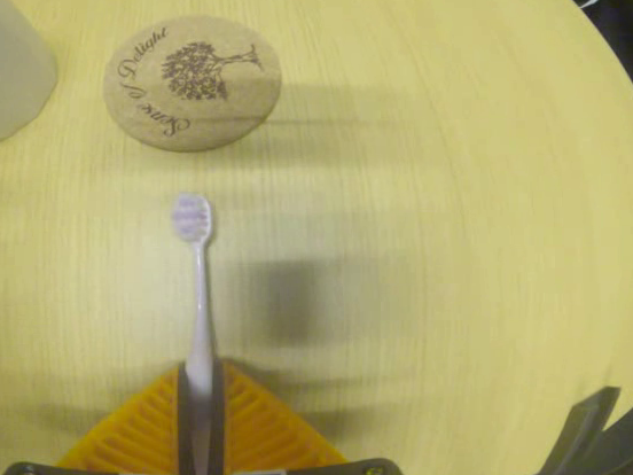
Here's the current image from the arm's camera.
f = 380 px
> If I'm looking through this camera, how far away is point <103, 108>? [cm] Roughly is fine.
Approximately 15 centimetres
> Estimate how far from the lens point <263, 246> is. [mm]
Approximately 157 millimetres
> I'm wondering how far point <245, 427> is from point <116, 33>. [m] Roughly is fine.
Approximately 0.23 metres
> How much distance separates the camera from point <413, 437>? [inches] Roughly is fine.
Approximately 6 inches
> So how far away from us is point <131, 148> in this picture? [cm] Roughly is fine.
Approximately 15 centimetres
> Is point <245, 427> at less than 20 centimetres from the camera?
Yes
